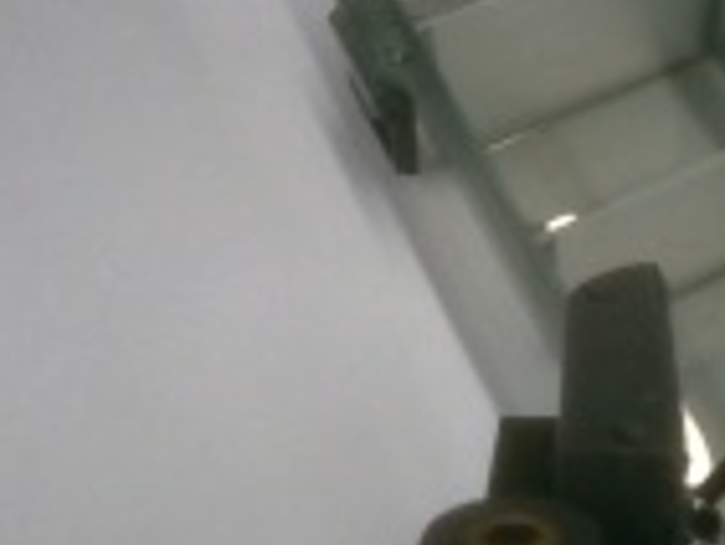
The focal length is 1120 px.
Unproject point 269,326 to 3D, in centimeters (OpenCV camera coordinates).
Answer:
(-1.6, 1.0, 22.1)

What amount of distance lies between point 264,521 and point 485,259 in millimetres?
64

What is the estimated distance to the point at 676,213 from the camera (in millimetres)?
181

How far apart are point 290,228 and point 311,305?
0.72 inches

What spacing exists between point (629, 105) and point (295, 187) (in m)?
0.071

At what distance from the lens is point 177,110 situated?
0.250 meters

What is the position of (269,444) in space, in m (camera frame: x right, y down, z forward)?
(-0.015, 0.031, 0.210)

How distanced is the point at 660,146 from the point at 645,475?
162 mm

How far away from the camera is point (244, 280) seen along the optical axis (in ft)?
0.745

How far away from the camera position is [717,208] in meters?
0.186

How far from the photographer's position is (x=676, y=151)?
222 mm

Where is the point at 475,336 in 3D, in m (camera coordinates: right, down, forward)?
(0.022, 0.012, 0.212)

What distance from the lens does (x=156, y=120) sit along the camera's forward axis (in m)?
0.250

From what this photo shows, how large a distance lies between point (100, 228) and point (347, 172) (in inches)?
1.95

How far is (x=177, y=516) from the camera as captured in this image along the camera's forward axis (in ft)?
0.677

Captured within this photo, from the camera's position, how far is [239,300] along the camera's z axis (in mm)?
225

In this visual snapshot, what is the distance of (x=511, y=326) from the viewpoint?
0.695ft
